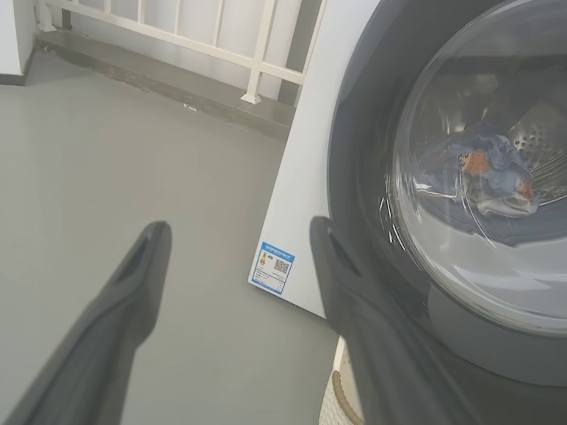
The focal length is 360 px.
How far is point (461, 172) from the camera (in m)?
0.55
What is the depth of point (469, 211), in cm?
55.1
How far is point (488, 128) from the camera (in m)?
0.52
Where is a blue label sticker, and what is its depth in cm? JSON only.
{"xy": [275, 261], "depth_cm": 68.4}
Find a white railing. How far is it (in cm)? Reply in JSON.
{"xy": [49, 2], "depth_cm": 164.2}
